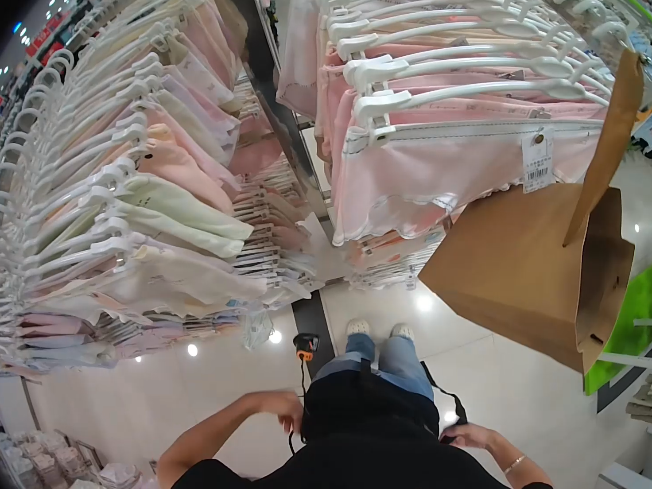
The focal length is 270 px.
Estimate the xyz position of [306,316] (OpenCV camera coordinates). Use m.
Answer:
(-0.095, 0.327, 1.219)

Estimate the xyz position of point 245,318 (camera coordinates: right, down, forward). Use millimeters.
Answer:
(-404, 353, 1265)

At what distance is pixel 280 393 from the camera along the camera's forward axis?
37.6 centimetres

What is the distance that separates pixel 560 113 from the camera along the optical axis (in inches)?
5.88

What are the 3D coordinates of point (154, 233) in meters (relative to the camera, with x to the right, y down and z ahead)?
(-0.137, -0.011, 0.186)

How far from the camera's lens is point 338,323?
1233 millimetres

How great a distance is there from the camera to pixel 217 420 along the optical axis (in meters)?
0.325

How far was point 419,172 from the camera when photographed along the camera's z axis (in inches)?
7.39

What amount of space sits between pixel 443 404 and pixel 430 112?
0.651 meters

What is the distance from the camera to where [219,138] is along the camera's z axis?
0.998 ft

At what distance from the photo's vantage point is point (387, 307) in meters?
1.221

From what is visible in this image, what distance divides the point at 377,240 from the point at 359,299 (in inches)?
32.77

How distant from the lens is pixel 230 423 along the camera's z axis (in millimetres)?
335

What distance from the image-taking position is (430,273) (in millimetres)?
337
